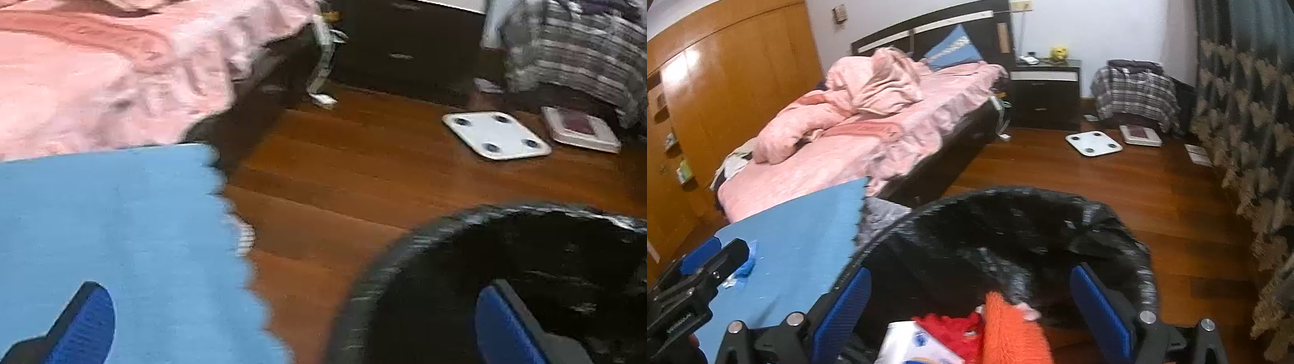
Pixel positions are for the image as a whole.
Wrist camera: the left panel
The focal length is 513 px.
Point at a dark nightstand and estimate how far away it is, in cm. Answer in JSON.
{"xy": [417, 19], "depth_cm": 169.9}
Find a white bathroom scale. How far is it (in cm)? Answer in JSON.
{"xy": [497, 135], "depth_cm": 161.8}
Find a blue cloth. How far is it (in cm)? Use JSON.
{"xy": [27, 244], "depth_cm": 32.6}
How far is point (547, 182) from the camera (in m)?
1.414
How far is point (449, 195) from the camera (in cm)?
134.0
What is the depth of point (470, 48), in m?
1.691
